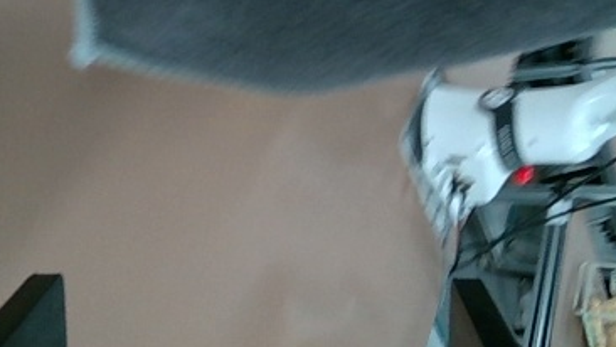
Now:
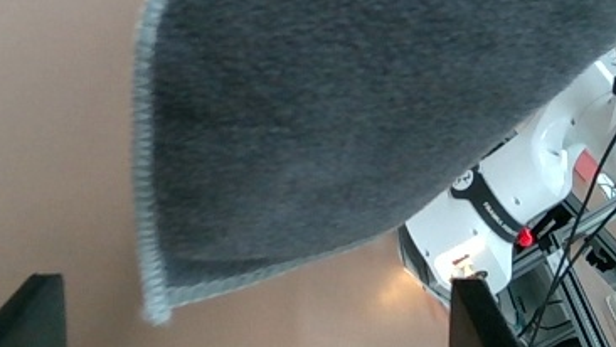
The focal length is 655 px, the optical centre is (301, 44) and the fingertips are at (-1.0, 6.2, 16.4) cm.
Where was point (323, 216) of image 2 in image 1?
[216, 55]
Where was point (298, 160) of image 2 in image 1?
[192, 5]
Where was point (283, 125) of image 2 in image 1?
out of view
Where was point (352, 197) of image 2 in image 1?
[241, 53]
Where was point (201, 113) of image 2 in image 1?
out of view
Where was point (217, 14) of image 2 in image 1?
out of view
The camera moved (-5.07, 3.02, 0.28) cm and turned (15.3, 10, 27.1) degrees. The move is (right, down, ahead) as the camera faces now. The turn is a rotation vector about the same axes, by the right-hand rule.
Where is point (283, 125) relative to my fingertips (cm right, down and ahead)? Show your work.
In image 1: out of view, so can't triangulate
Depth ~ 18.6 cm
Right of the camera = (x - centre x) * depth / focal length = (283 - 301) * 18.6 / 655 = -0.5 cm
Down from the camera = (y - centre y) * depth / focal length = (125 - 44) * 18.6 / 655 = 2.3 cm
Offset = (right, down, depth) - fingertips = (-0.5, 2.3, 18.6) - (-1.0, 6.2, 16.4) = (0.5, -3.9, 2.2) cm
Would the fingertips close on that exact spot? no
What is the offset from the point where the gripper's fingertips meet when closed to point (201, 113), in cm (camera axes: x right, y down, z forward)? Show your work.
In image 1: out of view, so can't triangulate
Depth ~ 18.3 cm
Right of the camera = (x - centre x) * depth / focal length = (201 - 301) * 18.3 / 655 = -2.8 cm
Down from the camera = (y - centre y) * depth / focal length = (113 - 44) * 18.3 / 655 = 1.9 cm
Offset = (right, down, depth) - fingertips = (-2.8, 1.9, 18.3) - (-1.0, 6.2, 16.4) = (-1.8, -4.3, 1.9) cm
Would the fingertips close on that exact spot? no
